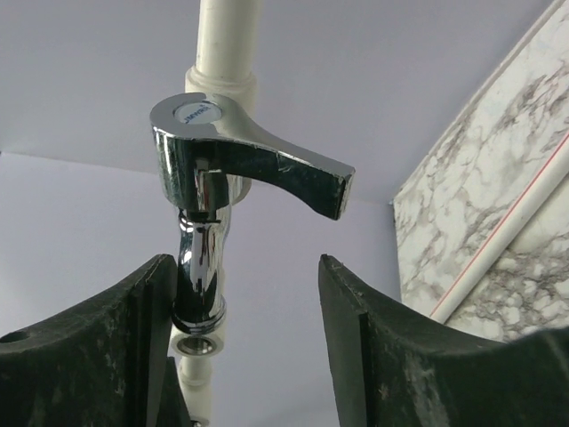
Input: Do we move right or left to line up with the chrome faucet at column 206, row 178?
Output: Pretty sure it's left.
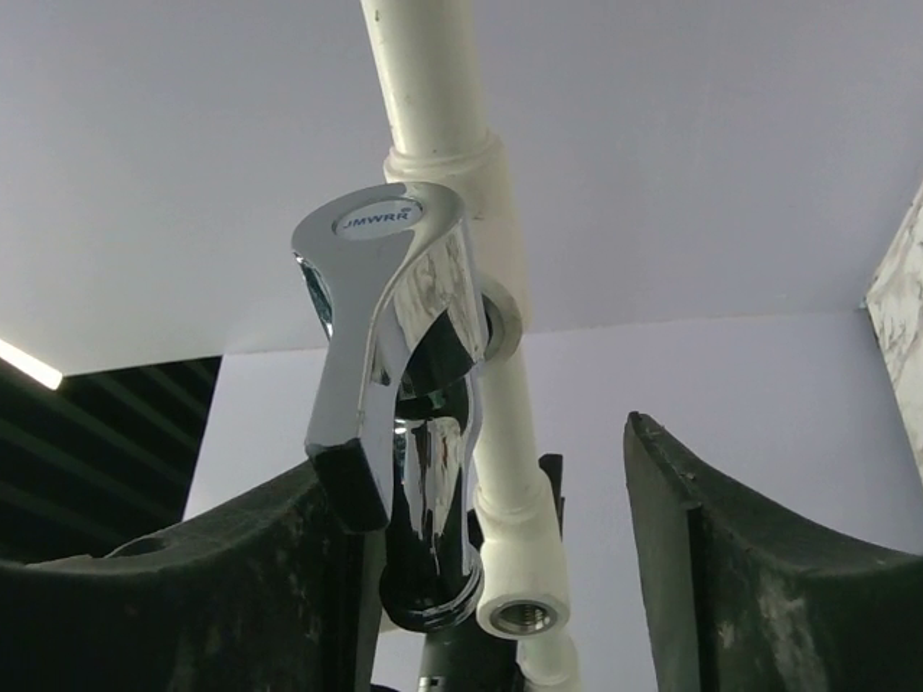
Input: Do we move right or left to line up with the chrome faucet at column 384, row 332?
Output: Pretty sure it's left.
